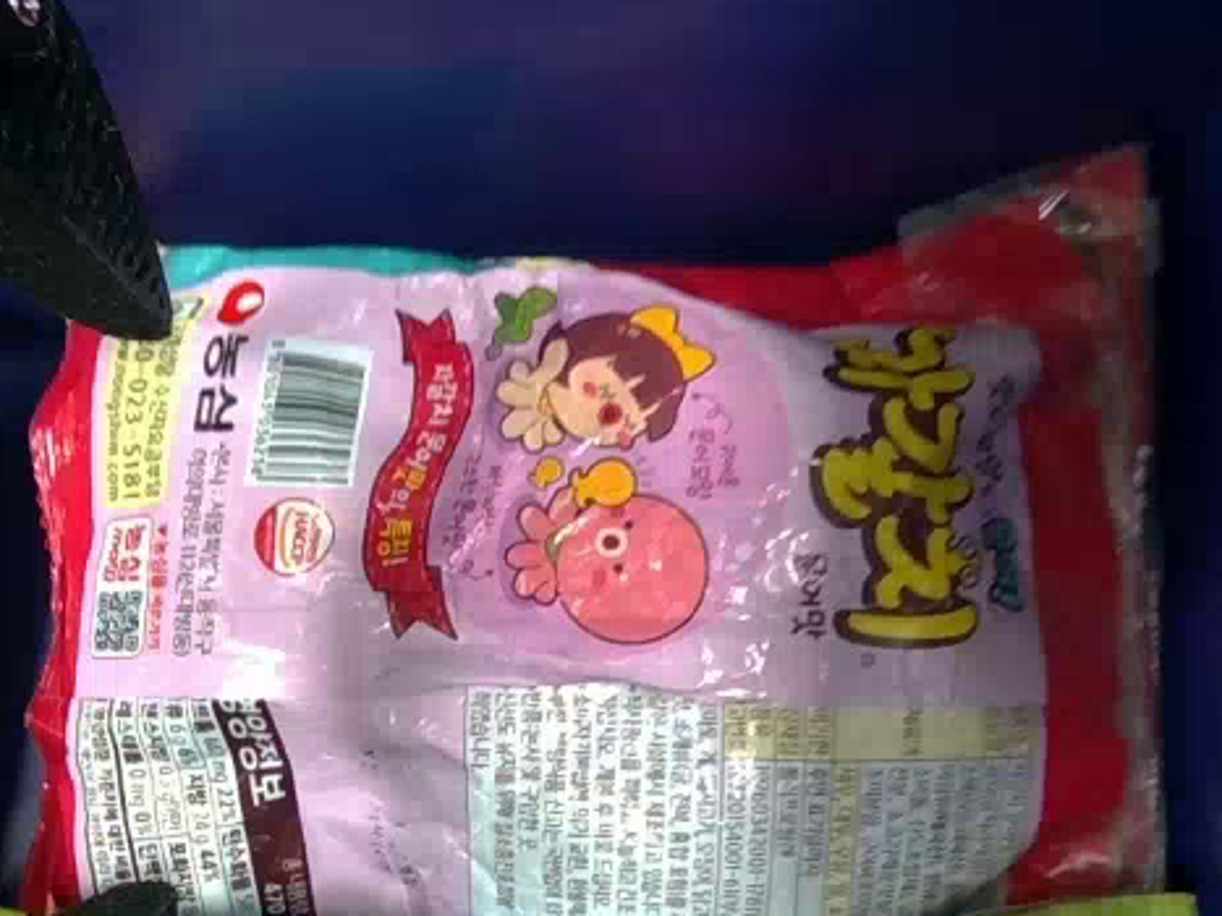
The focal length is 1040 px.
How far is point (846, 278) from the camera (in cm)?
21.9
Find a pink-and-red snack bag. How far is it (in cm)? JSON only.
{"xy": [558, 605], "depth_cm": 18.5}
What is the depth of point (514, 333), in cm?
19.8
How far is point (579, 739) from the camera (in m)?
0.184
